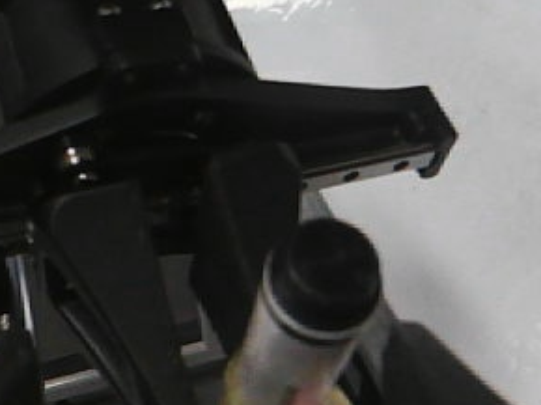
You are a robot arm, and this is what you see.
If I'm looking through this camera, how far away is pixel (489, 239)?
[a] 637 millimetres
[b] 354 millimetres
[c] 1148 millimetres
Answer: b
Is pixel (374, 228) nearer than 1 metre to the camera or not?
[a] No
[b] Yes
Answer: b
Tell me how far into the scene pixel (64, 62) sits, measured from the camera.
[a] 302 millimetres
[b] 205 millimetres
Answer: b
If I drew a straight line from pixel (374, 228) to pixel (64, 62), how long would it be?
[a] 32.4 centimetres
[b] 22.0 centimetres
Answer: b
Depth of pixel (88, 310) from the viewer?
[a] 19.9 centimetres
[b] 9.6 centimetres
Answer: a
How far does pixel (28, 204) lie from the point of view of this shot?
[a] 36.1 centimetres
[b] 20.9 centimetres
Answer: b
